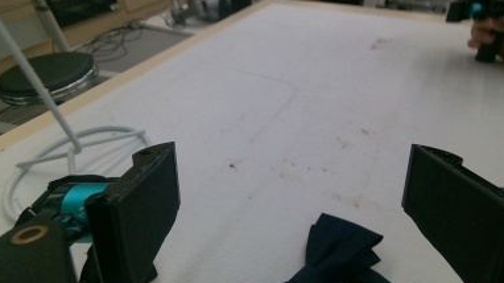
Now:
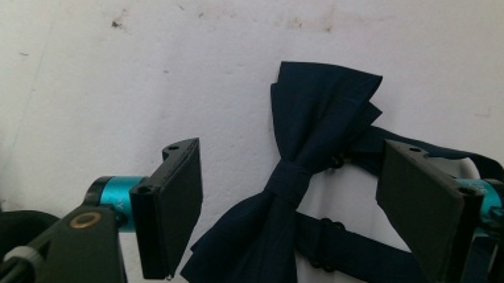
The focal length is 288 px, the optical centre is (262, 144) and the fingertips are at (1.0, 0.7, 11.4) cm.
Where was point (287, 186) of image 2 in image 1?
[305, 280]
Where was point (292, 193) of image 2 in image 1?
out of view
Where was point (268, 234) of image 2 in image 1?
out of view
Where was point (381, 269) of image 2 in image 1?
out of view
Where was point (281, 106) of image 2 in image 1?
[315, 236]
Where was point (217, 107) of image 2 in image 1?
[273, 227]
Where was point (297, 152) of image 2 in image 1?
[317, 263]
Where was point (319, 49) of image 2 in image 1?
[348, 214]
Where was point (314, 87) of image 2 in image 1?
[338, 231]
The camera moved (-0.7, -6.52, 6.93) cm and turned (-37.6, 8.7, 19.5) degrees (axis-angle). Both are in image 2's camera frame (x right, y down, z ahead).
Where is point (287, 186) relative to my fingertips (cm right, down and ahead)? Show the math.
Same point in image 1: (305, 280)
Lens distortion: small
Without the rotation = (305, 280) rotated by (37.6, -8.7, -19.5) degrees = (267, 71)
Shift in y = 71 - 186 = -115 px
Pixels from centre = 71 - 144 = -73 px
Depth = (focal length * move down - pixels from centre * move ahead) / shift = (288 * (-6.52) - (-73) * 6.93) / (-115) = (-1877.76 - (-505.89)) / (-115) = -1371.87 / (-115) = 11.9 cm
Right of the camera = (x - centre x) * depth / focal length = (287 - 262) * 11.9 / 288 = 1.0 cm
Down from the camera = (y - centre y) * depth / focal length = (186 - 144) * 11.9 / 288 = 1.7 cm
Offset = (right, down, depth) - fingertips = (1.0, 1.7, 11.9) - (1.0, 0.7, 11.4) = (0.0, 1.0, 0.5) cm
Would the fingertips close on that exact spot? maybe
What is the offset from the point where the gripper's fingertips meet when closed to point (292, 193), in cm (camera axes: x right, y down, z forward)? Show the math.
Same point in image 1: out of view, so can't triangulate
Depth by eye: about 12.1 cm
Right of the camera = (x - centre x) * depth / focal length = (292 - 262) * 12.1 / 288 = 1.3 cm
Down from the camera = (y - centre y) * depth / focal length = (193 - 144) * 12.1 / 288 = 2.1 cm
Offset = (right, down, depth) - fingertips = (1.3, 2.1, 12.1) - (1.0, 0.7, 11.4) = (0.3, 1.4, 0.7) cm
Would the fingertips close on that exact spot? maybe
